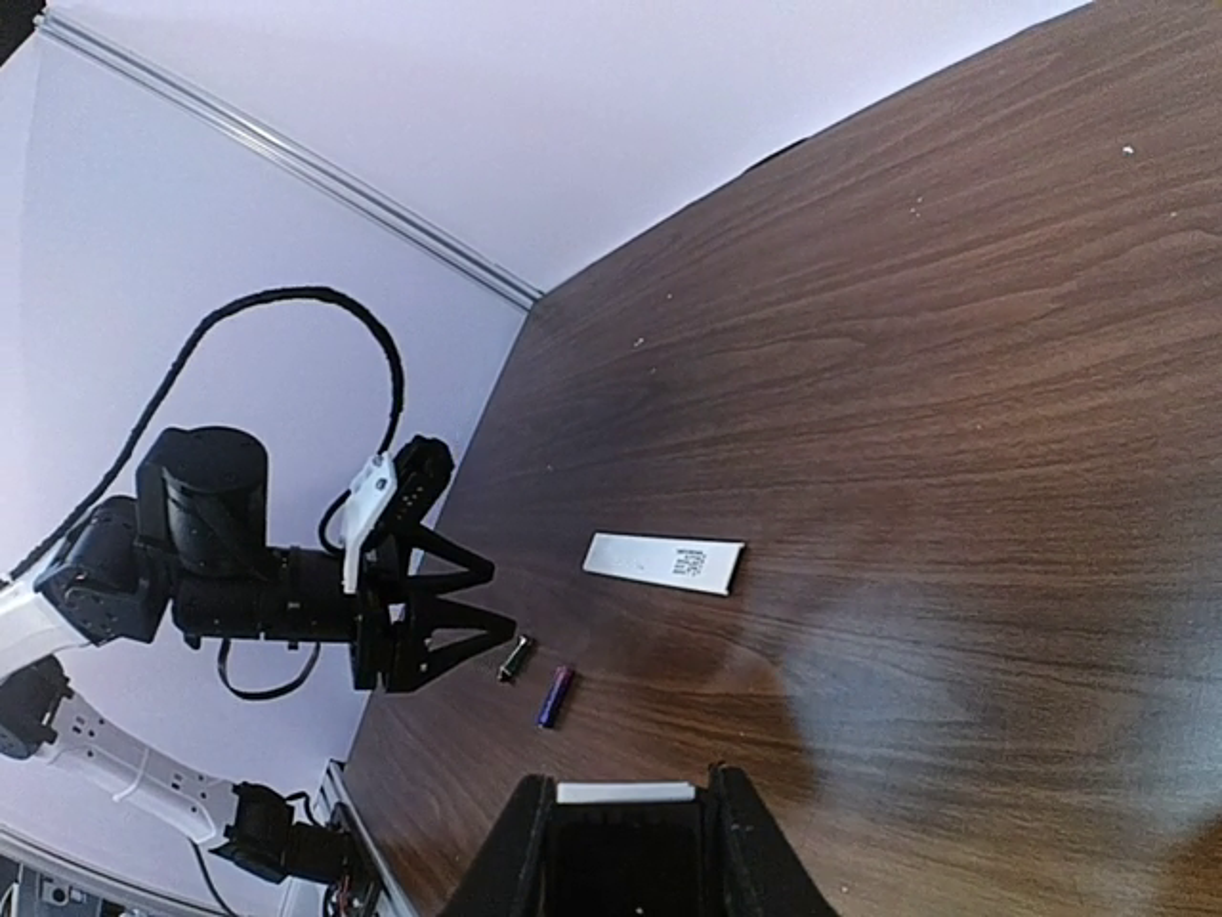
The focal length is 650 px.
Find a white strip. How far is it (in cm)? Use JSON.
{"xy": [663, 562], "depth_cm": 38.6}
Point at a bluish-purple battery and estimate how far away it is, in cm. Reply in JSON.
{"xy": [566, 673], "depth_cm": 41.2}
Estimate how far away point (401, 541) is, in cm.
36.7
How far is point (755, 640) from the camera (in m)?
0.302
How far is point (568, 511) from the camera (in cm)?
52.6
